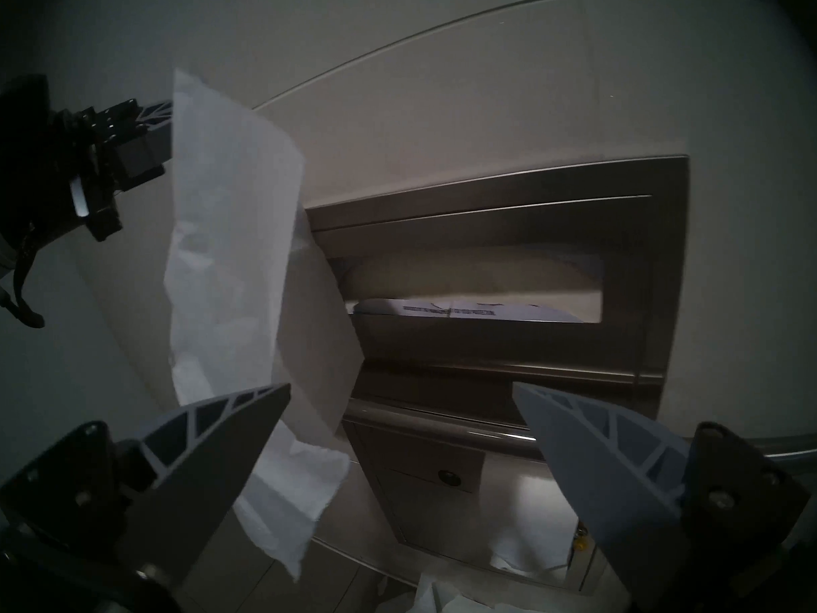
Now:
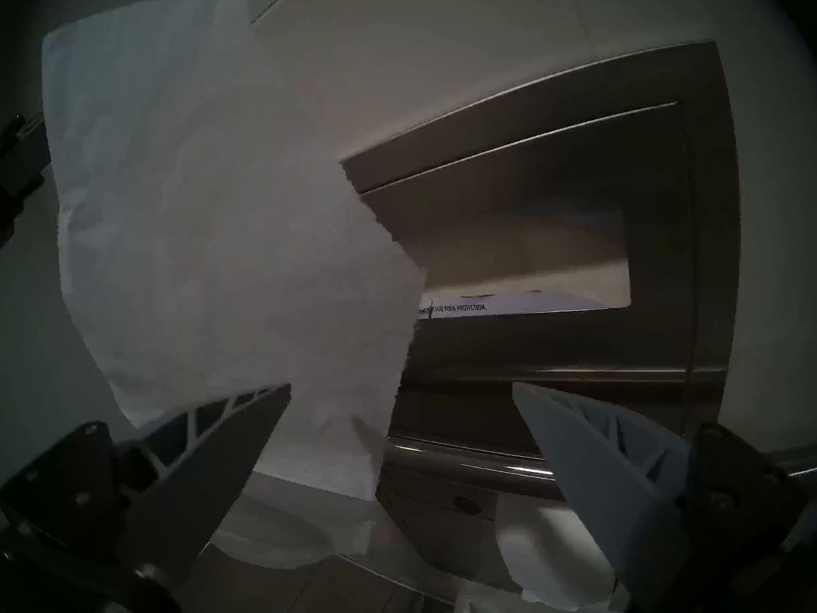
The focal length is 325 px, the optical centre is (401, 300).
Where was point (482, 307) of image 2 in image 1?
[492, 313]
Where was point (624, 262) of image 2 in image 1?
[599, 292]
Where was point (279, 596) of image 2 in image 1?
[245, 573]
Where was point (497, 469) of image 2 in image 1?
[491, 435]
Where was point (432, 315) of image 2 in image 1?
[450, 315]
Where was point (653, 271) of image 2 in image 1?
[616, 301]
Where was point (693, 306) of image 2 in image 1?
[642, 328]
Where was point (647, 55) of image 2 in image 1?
[636, 161]
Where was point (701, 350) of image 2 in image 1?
[645, 360]
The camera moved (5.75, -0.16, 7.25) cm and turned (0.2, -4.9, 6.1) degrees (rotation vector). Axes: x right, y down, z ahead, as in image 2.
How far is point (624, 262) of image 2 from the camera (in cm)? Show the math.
Same point in image 1: (599, 292)
Lens distortion: too large to triangulate
Depth ≈ 19.4 cm
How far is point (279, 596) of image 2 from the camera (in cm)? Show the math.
Same point in image 1: (245, 573)
Lens distortion: too large to triangulate
Depth ≈ 93.2 cm
